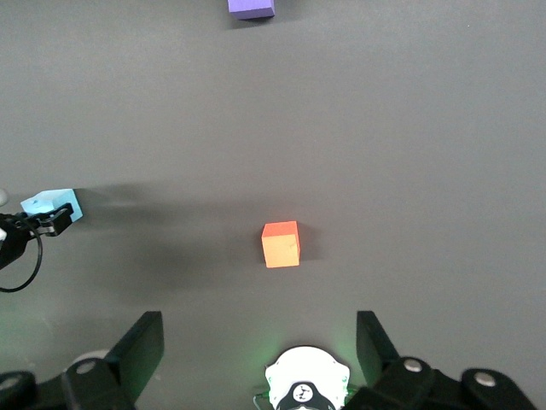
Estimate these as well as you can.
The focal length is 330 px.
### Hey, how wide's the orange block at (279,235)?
6.4 centimeters

